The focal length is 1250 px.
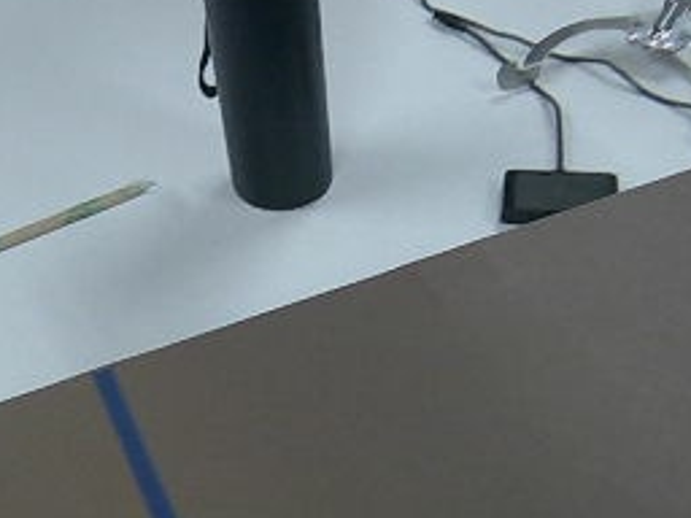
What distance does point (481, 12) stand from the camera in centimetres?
103.7

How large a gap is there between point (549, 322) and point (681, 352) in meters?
0.063

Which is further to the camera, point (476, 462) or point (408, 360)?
point (408, 360)

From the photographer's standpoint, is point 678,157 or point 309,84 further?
point 678,157

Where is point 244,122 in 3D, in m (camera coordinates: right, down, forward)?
(-0.065, -0.086, 0.806)

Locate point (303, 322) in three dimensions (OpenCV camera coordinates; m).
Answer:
(-0.021, 0.032, 0.629)

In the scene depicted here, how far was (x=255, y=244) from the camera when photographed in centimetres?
82.8

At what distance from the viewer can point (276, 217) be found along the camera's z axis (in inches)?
33.35

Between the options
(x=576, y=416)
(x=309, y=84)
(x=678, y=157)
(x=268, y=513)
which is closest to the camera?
(x=268, y=513)

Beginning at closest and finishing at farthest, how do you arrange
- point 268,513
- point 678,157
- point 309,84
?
point 268,513 < point 309,84 < point 678,157

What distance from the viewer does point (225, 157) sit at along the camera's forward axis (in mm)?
900

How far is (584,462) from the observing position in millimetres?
558

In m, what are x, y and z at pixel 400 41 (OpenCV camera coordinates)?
(0.042, -0.168, 1.009)

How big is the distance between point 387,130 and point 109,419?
0.400 meters

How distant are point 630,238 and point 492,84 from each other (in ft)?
1.033

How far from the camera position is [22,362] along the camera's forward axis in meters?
0.749

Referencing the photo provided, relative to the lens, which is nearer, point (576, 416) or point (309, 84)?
point (576, 416)

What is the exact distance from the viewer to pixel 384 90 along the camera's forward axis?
95.8 centimetres

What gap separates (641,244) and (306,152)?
0.249 metres

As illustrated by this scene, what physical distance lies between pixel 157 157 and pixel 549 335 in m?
0.385

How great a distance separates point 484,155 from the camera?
0.893 m

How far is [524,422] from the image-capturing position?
1.890 ft

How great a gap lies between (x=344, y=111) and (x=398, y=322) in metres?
0.342
